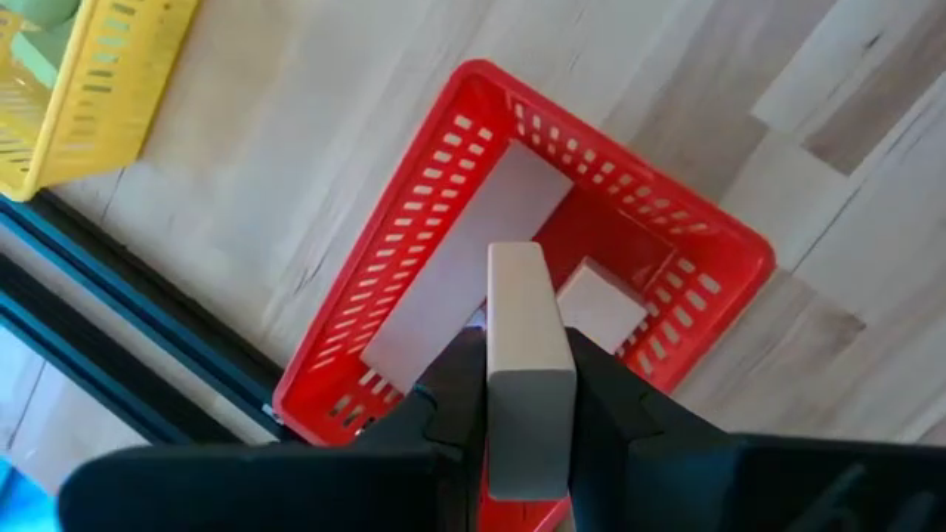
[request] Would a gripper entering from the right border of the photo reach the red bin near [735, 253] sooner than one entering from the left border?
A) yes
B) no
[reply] A)
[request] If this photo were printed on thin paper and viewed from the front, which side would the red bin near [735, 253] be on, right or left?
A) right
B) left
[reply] A)
